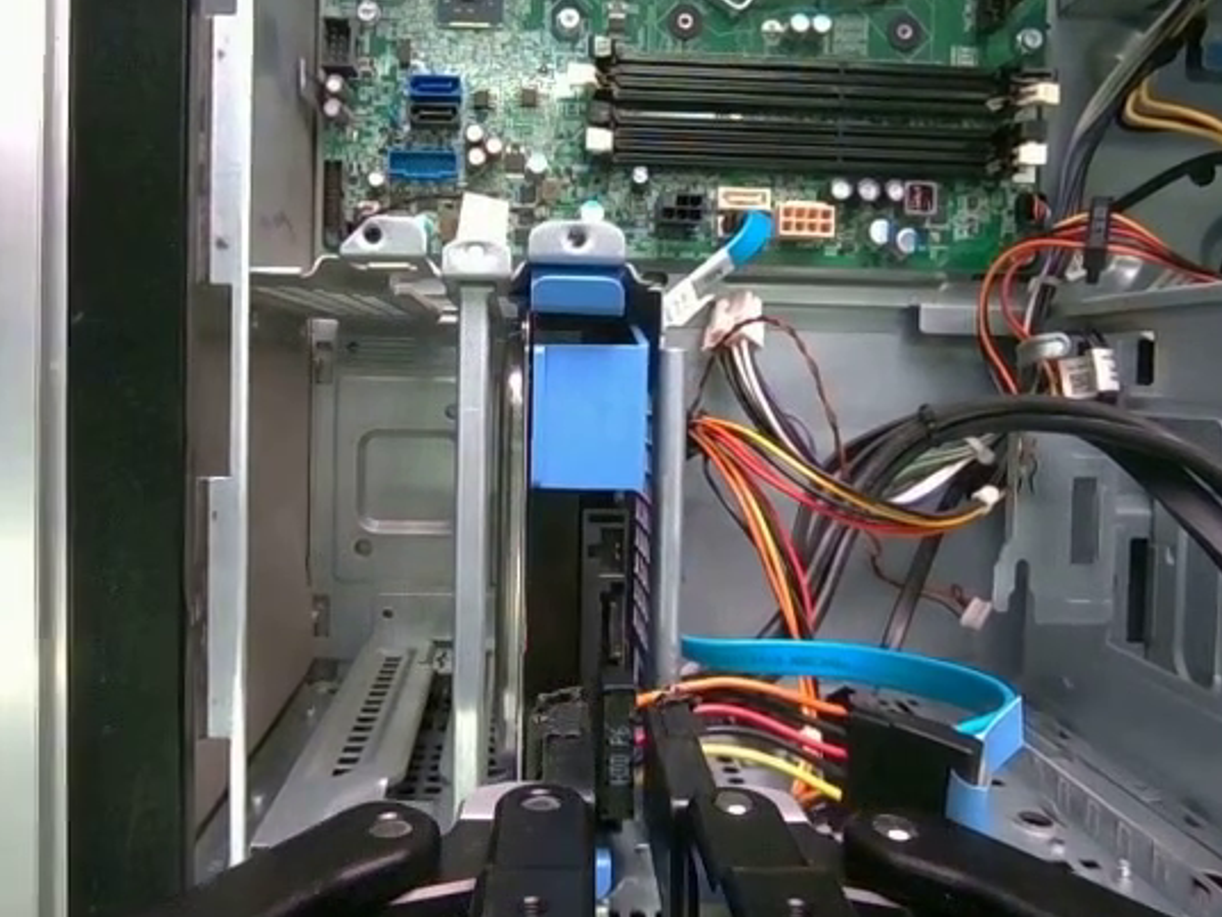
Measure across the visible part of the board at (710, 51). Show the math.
Physical span: about 23.8 cm
Endpoints: (352, 48), (1041, 55)
Span in pixels = sqrt((1041 - 352)^2 + (55 - 48)^2) = 689 px
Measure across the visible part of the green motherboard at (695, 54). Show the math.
Physical span: about 24.7 cm
Endpoints: (324, 54), (1043, 54)
Span in pixels = 1043 - 324 = 719 px
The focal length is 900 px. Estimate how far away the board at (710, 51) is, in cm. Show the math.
Distance = focal length * physical span / span in pixels = 900 * 23.8 / 689 = 31.1 cm
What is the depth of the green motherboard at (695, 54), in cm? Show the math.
Distance = focal length * physical span / span in pixels = 900 * 24.7 / 719 = 30.9 cm
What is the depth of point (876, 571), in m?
0.329
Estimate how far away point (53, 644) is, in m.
0.327
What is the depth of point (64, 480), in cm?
14.6
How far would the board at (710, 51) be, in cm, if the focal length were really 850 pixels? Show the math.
Distance = focal length * physical span / span in pixels = 850 * 23.8 / 689 = 29.4 cm
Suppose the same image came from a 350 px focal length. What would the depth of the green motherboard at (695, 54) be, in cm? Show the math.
Distance = focal length * physical span / span in pixels = 350 * 24.7 / 719 = 12.0 cm
